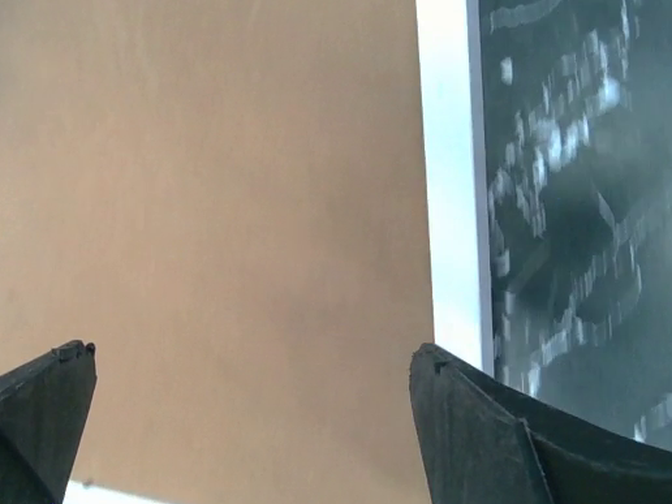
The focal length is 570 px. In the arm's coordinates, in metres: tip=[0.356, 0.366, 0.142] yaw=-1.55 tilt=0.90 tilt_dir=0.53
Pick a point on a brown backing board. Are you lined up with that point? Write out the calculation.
Brown backing board: pixel (189, 102)
Spot straight below the gripper: (388, 302)
Gap right in the image ~ -0.105 m
Gap up in the image ~ 0.094 m
Image right, in the arm's axes = (cos(yaw), sin(yaw)) = (cos(-1.55), sin(-1.55)) = (0.021, -1.000)
Image up, in the arm's axes = (-sin(yaw), cos(yaw)) = (1.000, 0.021)
Move = gap right * image right + gap up * image up = -0.105 * (0.021, -1.000) + 0.094 * (1.000, 0.021) = (0.092, 0.107) m
New position = tip + move = (0.356, 0.366) + (0.092, 0.107) = (0.448, 0.473) m
Length of the move = sqrt(0.092**2 + 0.107**2) = 0.141 m
Lined up (within 0.02 m)? 0.141 >= 0.02, so no
